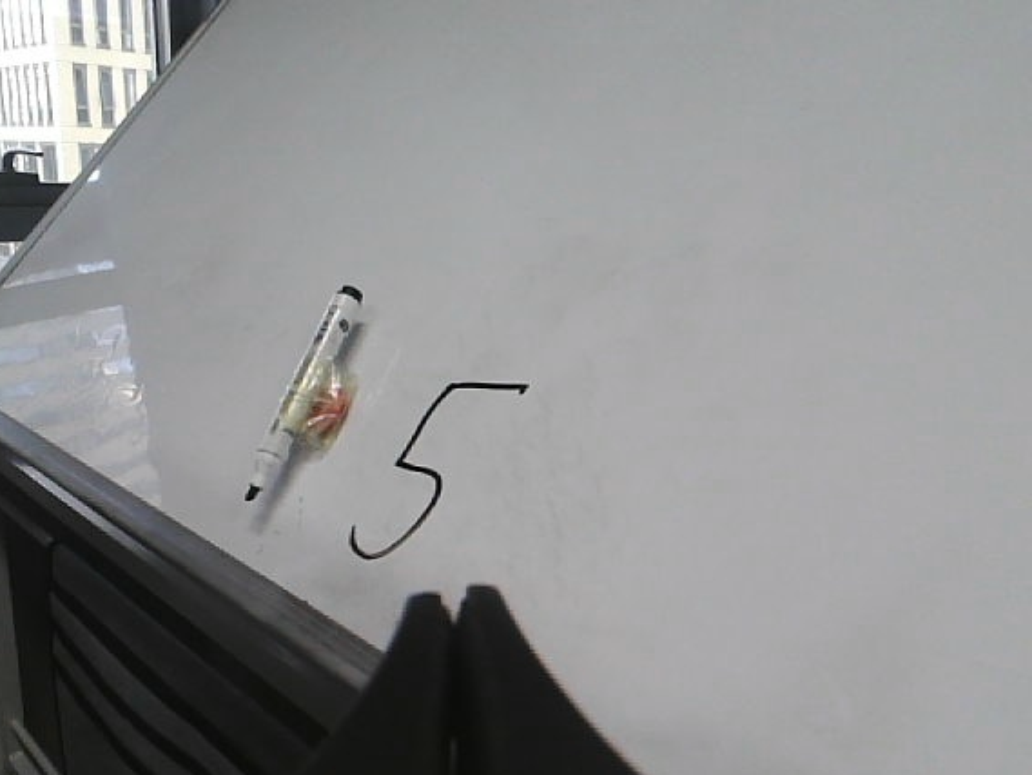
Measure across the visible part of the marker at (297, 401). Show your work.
Physical size ≈ 13.1 cm
Edges: (250, 500), (354, 286)
Size in the image = √((354 - 250)² + (500 - 286)²) = 238 px
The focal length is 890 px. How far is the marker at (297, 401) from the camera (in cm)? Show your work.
Depth = focal length × physical size / size in the image = 890 × 13.1 / 238 = 49.0 cm
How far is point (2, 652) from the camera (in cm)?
94.9
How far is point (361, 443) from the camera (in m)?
0.464
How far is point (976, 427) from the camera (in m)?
0.295
